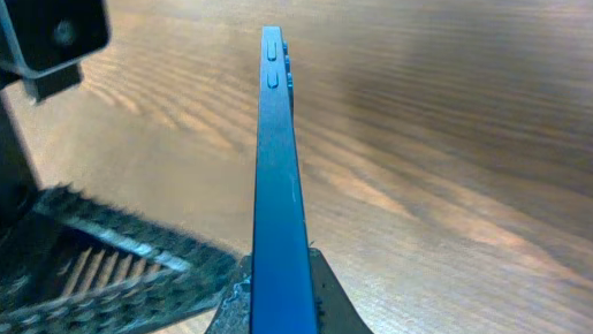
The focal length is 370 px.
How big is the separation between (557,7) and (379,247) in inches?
8.60

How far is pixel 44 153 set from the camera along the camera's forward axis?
50.5cm

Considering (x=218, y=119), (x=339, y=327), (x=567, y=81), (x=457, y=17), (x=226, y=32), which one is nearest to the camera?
(x=339, y=327)

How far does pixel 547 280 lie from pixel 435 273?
60 millimetres

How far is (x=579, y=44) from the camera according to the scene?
26.5cm

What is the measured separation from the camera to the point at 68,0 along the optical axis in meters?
0.122

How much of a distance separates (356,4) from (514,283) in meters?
0.268

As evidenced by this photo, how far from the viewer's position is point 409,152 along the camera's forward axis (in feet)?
0.937

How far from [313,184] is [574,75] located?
195 mm

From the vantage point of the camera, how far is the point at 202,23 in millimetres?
451

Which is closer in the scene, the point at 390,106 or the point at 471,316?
the point at 471,316

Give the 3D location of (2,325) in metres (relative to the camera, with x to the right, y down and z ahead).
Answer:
(-0.072, 0.039, 0.088)

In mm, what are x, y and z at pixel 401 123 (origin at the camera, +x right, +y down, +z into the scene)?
(81, -34, 296)

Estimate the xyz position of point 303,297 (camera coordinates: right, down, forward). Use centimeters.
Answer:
(0.1, 2.4, 7.1)

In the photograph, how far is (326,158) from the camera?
31.2 cm

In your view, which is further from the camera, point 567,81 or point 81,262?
point 567,81

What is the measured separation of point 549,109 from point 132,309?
277 millimetres

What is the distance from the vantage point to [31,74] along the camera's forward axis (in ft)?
0.383

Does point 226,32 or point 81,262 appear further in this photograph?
point 226,32

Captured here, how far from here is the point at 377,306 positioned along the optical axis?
0.258 m

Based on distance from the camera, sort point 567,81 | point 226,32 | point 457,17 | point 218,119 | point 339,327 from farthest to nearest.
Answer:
point 226,32 > point 218,119 > point 457,17 > point 567,81 > point 339,327

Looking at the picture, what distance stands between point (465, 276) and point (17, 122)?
665 mm

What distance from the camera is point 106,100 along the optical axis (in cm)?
48.2
